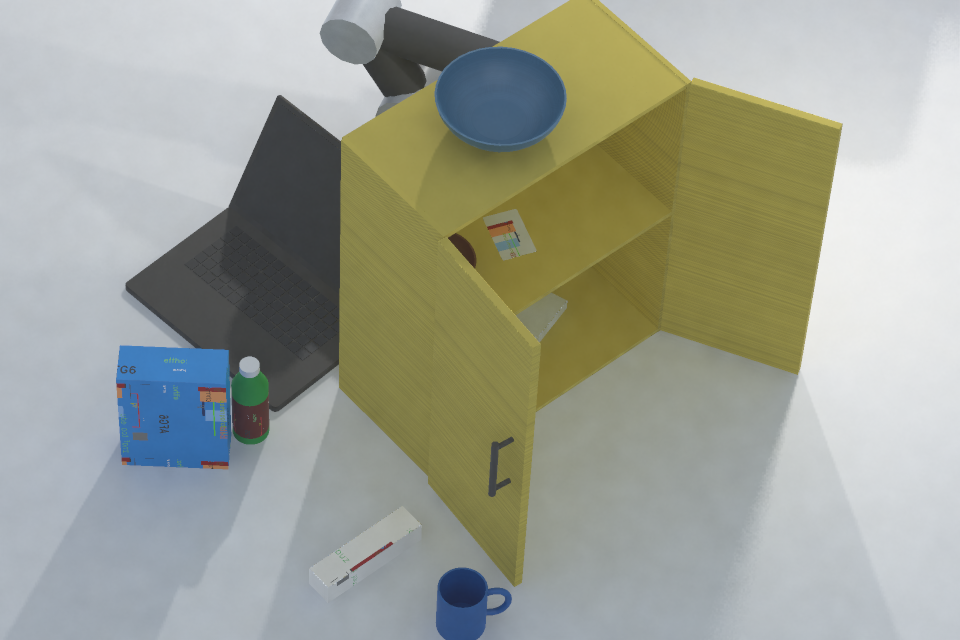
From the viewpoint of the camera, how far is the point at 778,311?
551.0 cm

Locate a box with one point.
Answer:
(365, 554)

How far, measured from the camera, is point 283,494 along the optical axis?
543.8 cm

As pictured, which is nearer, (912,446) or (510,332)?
(510,332)

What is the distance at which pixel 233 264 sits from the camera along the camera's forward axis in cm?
568.8

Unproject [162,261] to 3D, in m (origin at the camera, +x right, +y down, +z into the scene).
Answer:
(-0.494, -0.091, 5.688)

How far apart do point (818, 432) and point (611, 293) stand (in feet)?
1.313

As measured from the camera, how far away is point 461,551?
538.6cm

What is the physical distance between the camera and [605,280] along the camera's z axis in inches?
224.44

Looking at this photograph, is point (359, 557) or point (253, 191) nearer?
point (359, 557)

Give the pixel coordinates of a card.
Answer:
(509, 234)

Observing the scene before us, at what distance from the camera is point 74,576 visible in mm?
5334

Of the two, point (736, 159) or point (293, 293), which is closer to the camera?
point (736, 159)

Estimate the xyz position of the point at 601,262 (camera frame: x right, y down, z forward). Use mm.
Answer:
(189, -89, 5681)

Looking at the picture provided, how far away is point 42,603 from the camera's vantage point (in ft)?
17.399

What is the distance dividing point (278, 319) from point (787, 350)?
0.781 m

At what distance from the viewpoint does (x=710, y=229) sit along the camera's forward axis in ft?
17.802

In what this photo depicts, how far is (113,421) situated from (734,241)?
97.1cm

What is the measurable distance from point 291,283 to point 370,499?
0.418m
